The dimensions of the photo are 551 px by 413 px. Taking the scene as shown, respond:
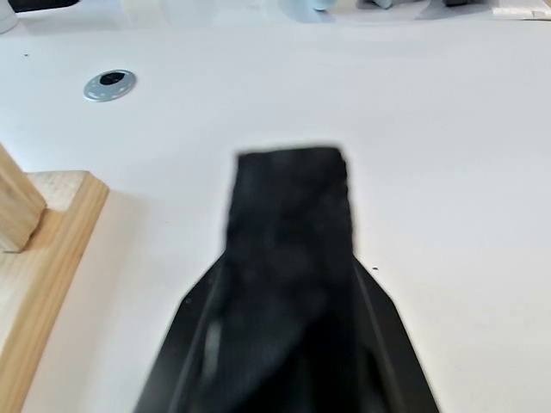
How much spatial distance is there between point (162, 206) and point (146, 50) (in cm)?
25.7

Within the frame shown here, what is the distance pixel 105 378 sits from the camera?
0.487 feet

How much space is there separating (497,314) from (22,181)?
11.49 inches

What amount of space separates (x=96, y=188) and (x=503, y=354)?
0.290 m

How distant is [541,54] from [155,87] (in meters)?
0.437

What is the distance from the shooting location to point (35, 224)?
0.166 meters

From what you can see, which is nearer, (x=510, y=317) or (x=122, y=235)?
(x=510, y=317)

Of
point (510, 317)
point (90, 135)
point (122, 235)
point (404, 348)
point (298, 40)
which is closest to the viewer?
point (404, 348)

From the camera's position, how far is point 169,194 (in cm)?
21.4

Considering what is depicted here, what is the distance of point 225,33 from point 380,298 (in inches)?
15.85

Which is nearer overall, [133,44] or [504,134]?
[504,134]

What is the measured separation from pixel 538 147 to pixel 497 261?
0.124 meters

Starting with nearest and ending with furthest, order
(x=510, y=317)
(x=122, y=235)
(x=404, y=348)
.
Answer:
(x=404, y=348) → (x=510, y=317) → (x=122, y=235)

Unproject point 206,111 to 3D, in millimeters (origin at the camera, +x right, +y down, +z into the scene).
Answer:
(-75, -109, 267)

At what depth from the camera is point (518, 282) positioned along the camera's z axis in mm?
163

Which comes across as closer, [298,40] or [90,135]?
[90,135]

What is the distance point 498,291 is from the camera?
161 millimetres

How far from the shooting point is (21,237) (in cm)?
15.9

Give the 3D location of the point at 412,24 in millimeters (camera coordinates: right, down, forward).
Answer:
(170, -250, 335)

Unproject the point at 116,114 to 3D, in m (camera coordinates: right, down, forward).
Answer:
(-0.169, -0.107, 0.270)

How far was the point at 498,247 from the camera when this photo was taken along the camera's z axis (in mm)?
176

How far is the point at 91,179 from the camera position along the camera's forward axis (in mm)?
199

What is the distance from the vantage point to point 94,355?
6.09 inches
